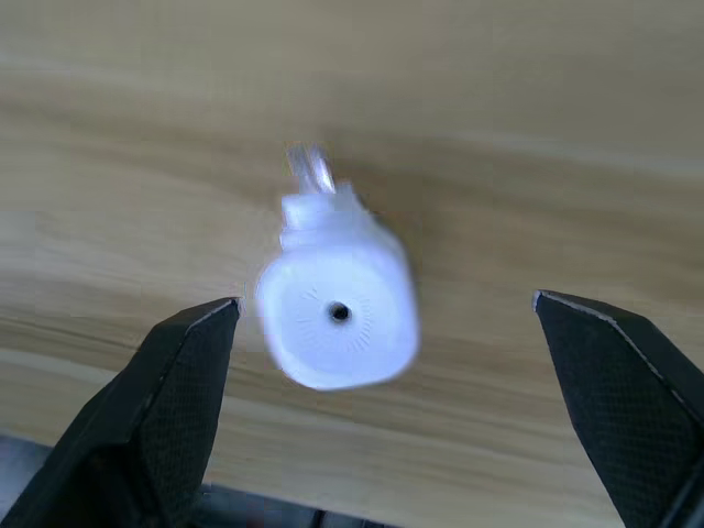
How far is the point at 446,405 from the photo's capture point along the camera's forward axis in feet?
0.68

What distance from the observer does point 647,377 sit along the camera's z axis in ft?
0.22

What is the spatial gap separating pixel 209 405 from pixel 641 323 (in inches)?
3.15

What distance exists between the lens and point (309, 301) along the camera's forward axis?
0.13 meters

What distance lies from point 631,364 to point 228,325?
0.258 feet

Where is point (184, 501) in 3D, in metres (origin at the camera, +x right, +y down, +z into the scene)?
(-0.027, 0.038, 0.069)

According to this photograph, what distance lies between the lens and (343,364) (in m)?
0.14

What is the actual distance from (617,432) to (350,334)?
7.6 cm

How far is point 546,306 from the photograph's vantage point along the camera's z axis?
100mm

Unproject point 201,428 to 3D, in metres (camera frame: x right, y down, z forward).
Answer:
(-0.027, 0.030, 0.078)

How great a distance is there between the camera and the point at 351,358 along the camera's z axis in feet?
0.44

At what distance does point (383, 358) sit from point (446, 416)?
0.307 feet

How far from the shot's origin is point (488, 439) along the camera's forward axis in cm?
20.9

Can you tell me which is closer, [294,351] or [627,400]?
[627,400]

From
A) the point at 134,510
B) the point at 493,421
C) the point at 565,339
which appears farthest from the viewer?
the point at 493,421

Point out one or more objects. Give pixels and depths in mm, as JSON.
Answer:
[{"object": "heater", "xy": [337, 312], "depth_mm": 134}]

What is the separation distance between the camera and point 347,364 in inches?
5.34
